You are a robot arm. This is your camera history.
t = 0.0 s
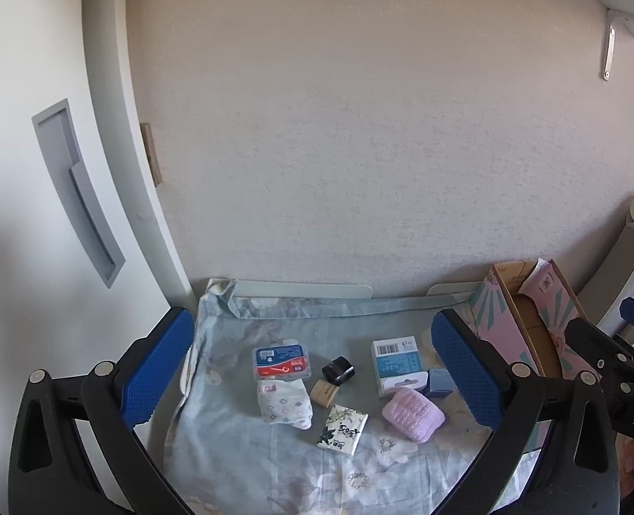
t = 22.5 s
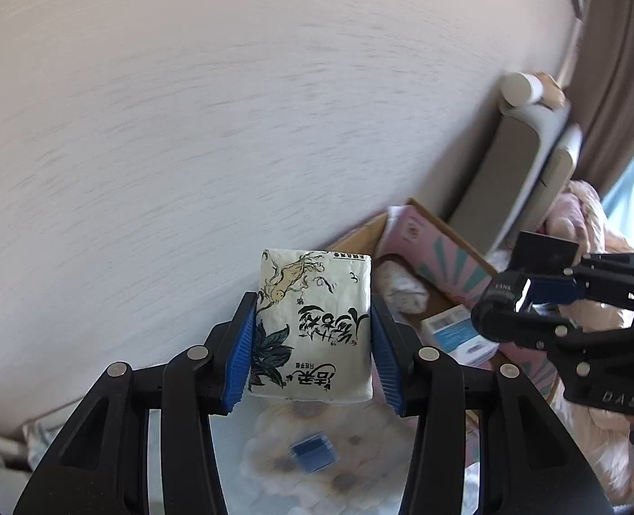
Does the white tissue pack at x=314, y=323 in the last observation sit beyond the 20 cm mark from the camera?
No

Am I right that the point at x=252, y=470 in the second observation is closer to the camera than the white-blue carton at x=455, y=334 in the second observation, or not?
Yes

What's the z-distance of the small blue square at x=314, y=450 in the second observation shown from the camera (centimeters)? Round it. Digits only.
22

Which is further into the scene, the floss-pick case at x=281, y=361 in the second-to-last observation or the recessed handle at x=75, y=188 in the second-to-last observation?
floss-pick case

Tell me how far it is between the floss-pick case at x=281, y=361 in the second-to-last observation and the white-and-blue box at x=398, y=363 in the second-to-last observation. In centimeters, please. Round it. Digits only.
16

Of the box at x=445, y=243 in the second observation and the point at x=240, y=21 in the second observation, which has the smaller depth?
point at x=240, y=21 in the second observation

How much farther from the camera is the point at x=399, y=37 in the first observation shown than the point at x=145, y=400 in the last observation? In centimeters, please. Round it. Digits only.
13

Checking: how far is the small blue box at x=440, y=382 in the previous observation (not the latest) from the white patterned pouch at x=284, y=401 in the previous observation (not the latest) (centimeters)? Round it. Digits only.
20

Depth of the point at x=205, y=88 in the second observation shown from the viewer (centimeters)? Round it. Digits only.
11

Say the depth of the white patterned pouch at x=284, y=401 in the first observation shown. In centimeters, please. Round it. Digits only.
32

